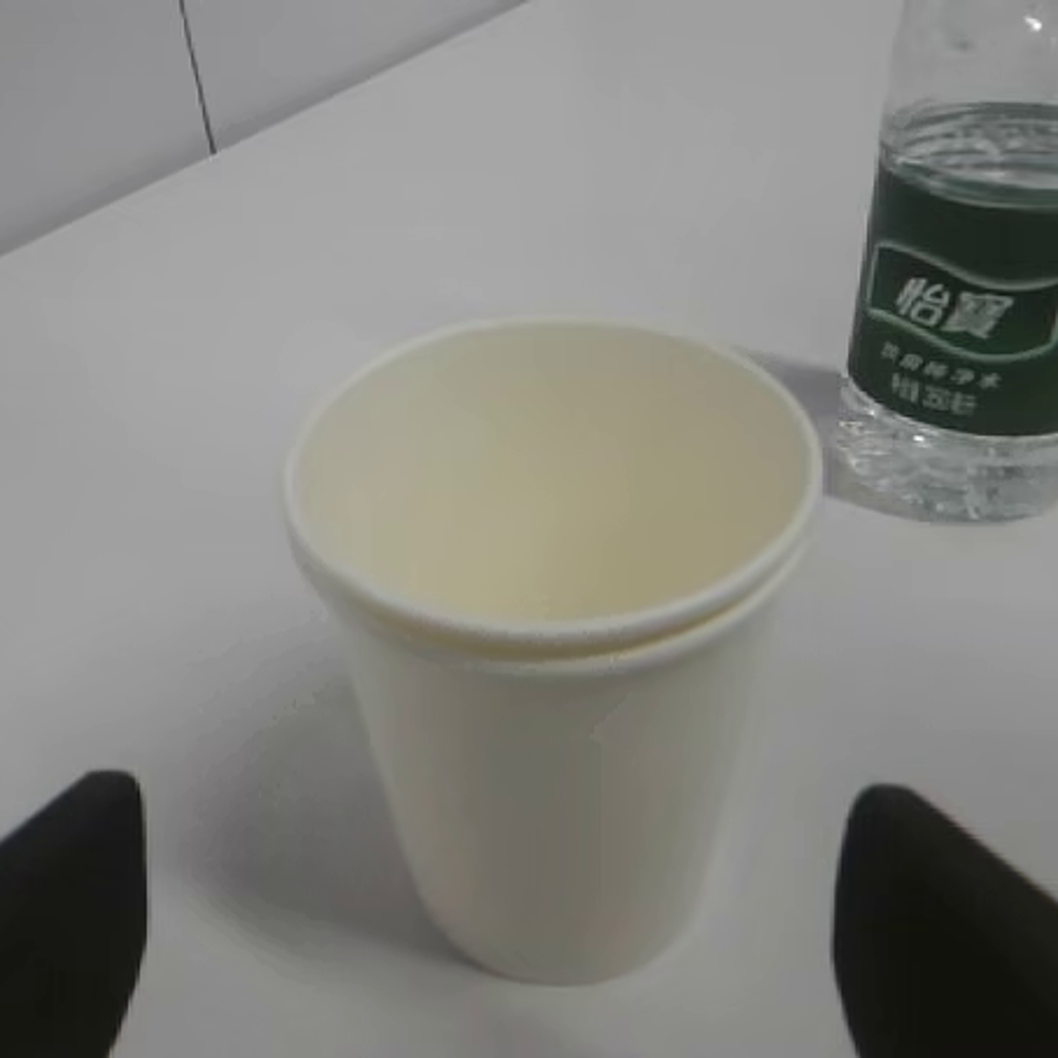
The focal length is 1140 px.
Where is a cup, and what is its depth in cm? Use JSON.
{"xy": [553, 639], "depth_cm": 12.8}
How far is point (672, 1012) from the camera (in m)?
0.185
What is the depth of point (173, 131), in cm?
50.3
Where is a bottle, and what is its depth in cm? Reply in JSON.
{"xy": [1007, 271], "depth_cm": 23.9}
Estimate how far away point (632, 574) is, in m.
0.198
